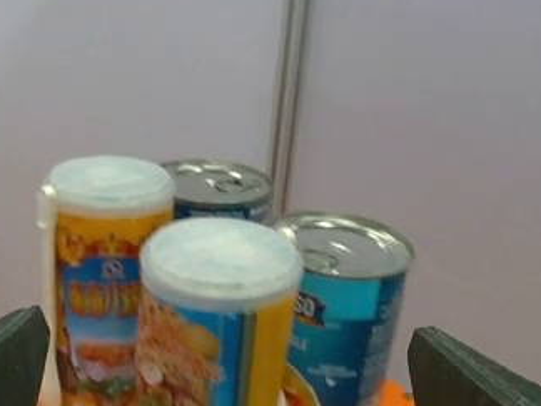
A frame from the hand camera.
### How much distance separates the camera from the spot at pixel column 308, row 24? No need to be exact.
92 cm.

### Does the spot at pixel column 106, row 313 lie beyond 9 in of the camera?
Yes.

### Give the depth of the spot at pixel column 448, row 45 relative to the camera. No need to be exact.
80 cm.

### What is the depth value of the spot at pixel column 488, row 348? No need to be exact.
83 cm.

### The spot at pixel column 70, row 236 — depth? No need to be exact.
31 cm.

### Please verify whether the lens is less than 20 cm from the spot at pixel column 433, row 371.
Yes.

